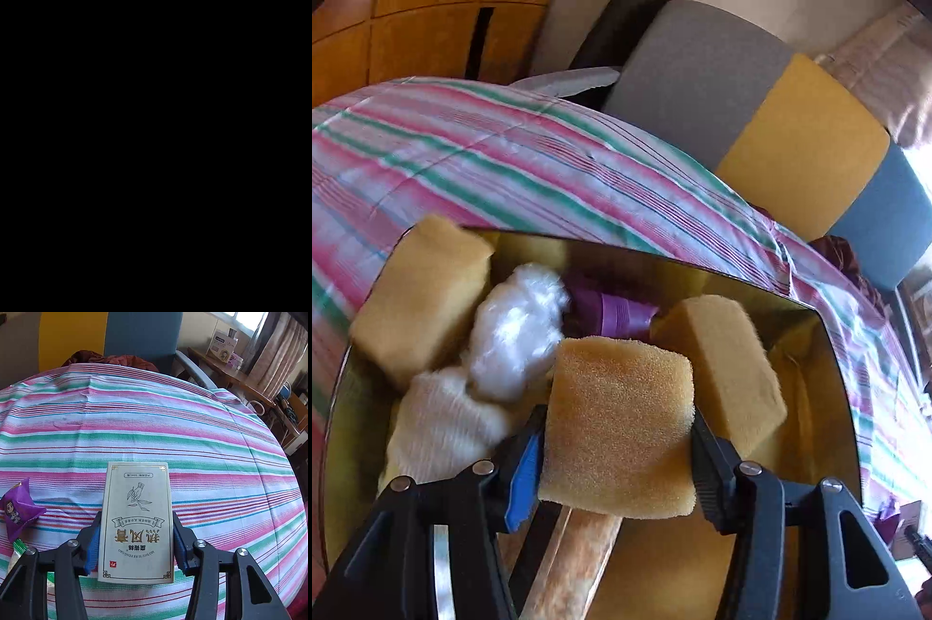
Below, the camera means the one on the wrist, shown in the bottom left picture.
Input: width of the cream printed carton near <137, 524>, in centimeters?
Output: 5.1
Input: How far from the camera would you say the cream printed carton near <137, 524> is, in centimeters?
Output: 9.7
